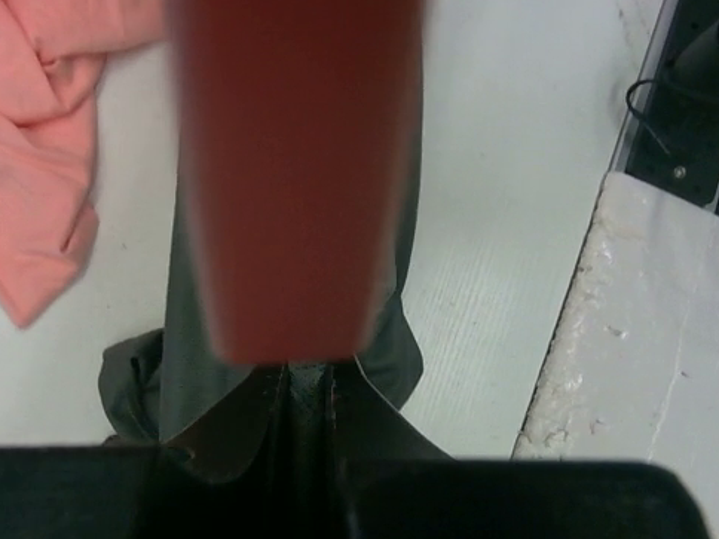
The distance from the camera to the spot at pixel [55, 17] is 39.2 centimeters.
Looking through the camera, the spot at pixel [507, 110] is about 46.6 centimeters away.
The distance from the camera to the spot at pixel [42, 266] is 38.3 centimeters.
The distance from the camera to the spot at pixel [584, 366] is 42.2 centimeters.
The direct distance between the spot at pixel [652, 294] and the spot at pixel [455, 45] works out to 24.9 centimeters.
The straight-line distance between the spot at pixel [507, 110] and the spot at pixel [42, 266] is 36.5 centimeters.
